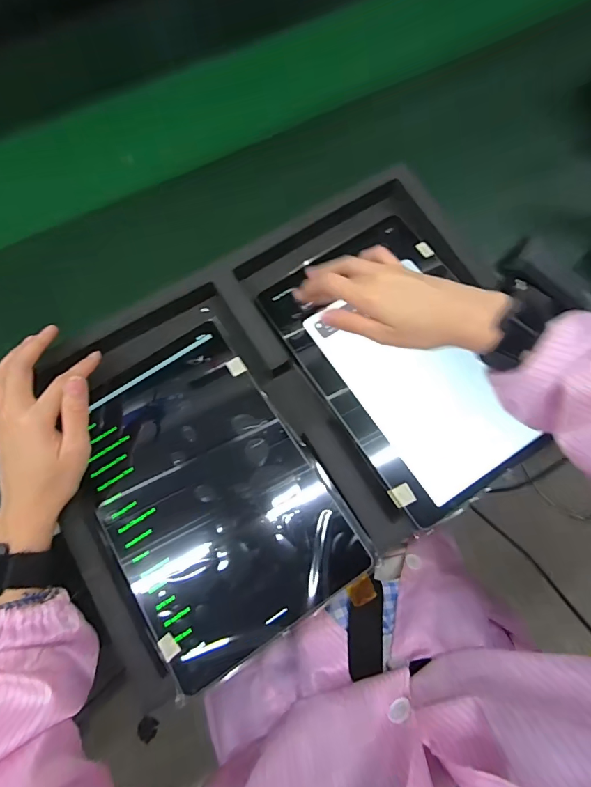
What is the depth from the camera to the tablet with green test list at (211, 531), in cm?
34.7
